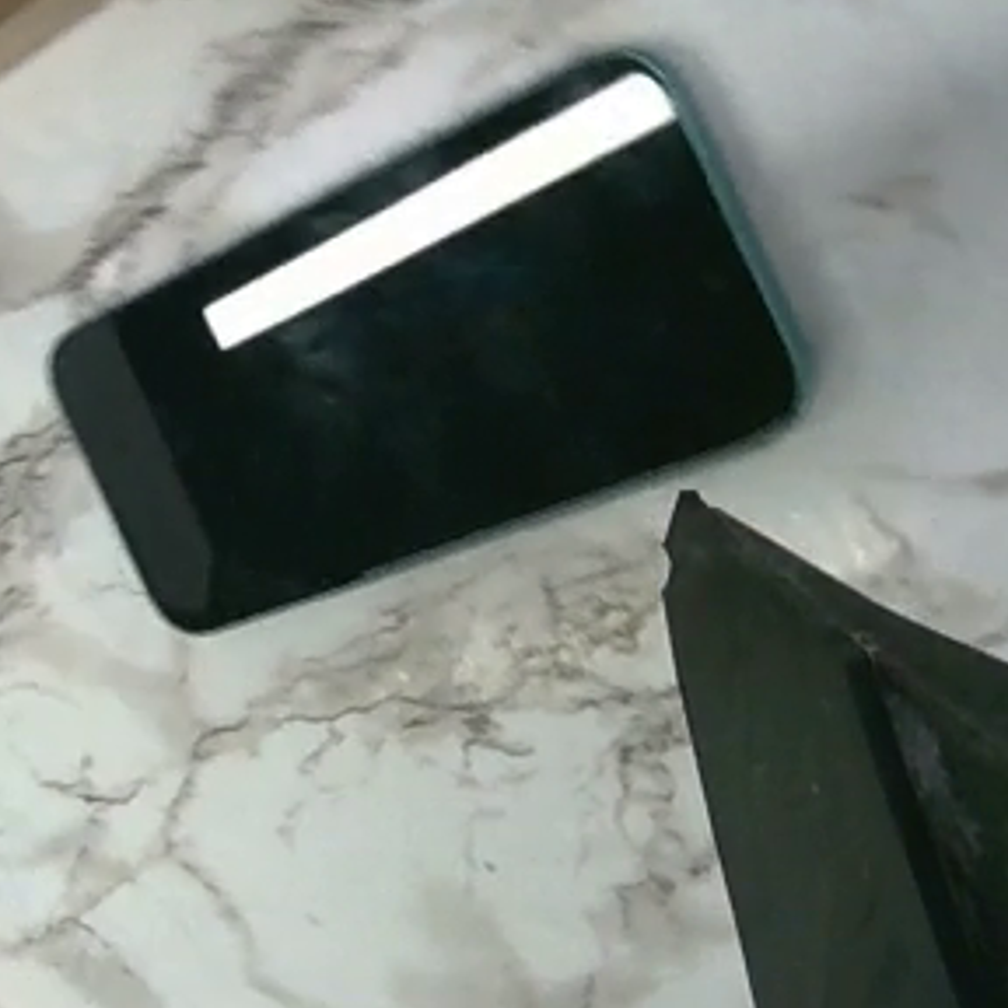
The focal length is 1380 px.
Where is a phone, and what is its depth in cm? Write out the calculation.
Pixel: (530, 316)
Endpoints: (345, 188), (503, 527)
Apparent span = √((503 − 345)² + (527 − 188)²) = 374 px
Physical span ≈ 6.8 cm
Depth = focal length × physical span / apparent span = 1380 × 6.8 / 374 = 25.1 cm
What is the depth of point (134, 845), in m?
0.328
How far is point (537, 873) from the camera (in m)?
0.278
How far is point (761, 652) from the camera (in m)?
0.114
